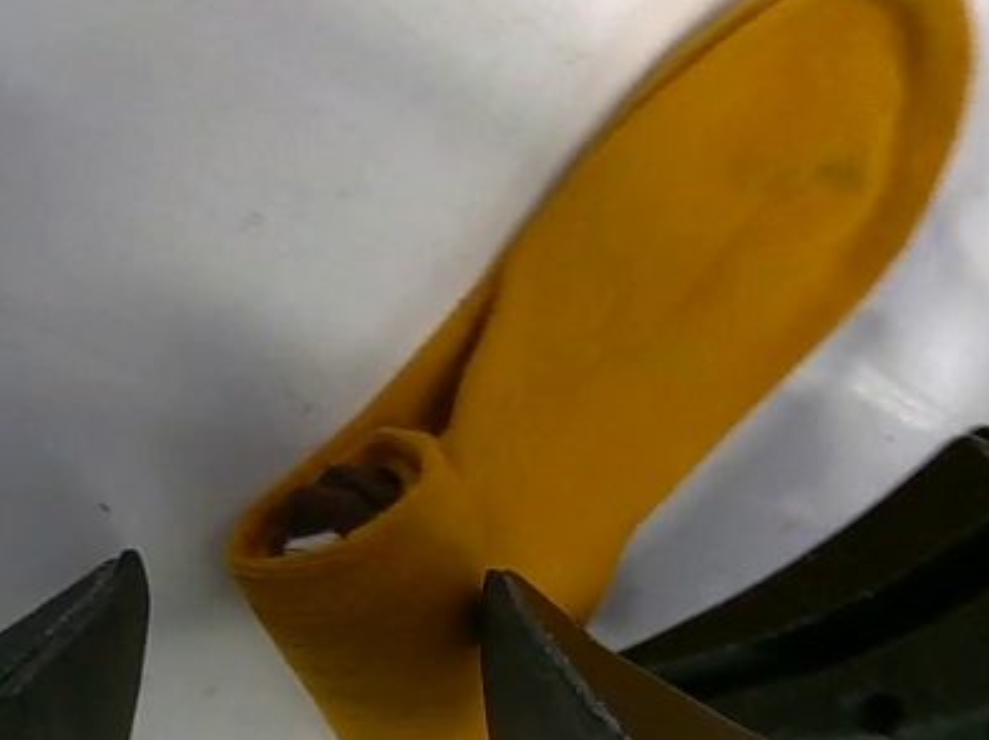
Q: In this picture, the mustard sock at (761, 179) is left of the gripper or right? Reply in plain English.
A: Right, as far as I can tell.
Q: How far is the mustard sock beyond where the jaws currently end, along the gripper axis, in centimeters? Reply in plain English.
A: 8.2 cm more.
